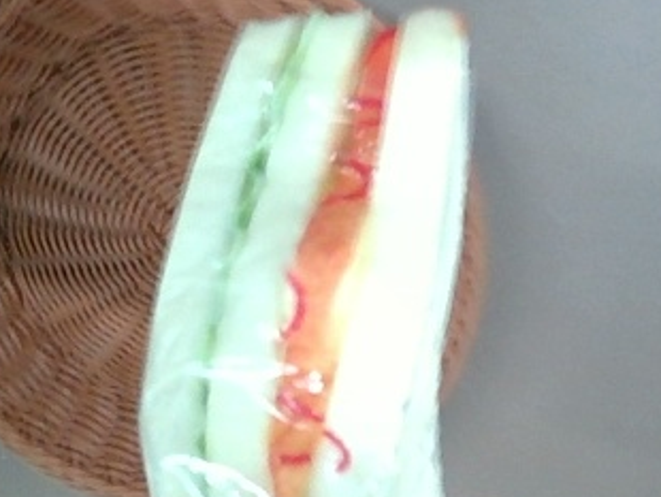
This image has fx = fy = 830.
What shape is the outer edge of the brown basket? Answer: Its outer edge looks curved and rounded.
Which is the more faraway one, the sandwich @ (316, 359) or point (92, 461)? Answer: point (92, 461)
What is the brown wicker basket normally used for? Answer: It is normally used for holding or serving things such as food.
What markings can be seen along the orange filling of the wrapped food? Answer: There are thin, curly red or pink strands along the orange filling.
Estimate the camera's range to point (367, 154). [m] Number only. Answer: 0.150
